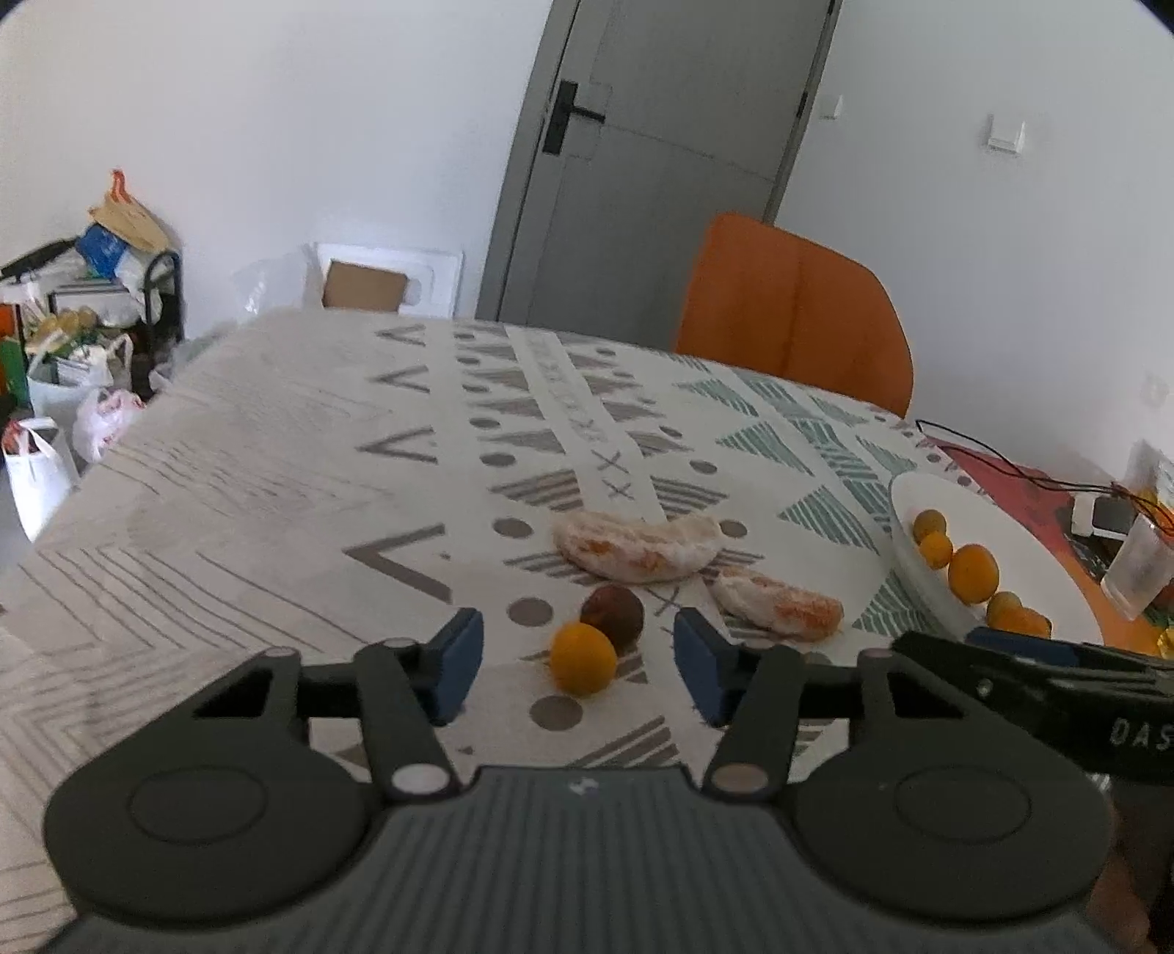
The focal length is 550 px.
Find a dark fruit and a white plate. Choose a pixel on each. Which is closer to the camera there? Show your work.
Dark fruit: pixel (613, 607), depth ≈ 19.8 cm
White plate: pixel (1029, 571), depth ≈ 31.4 cm
Comparison: 19.8 < 31.4
Closer to the camera: dark fruit
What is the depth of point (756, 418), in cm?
42.9
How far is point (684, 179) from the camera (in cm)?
146.0
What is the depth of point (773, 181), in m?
1.504
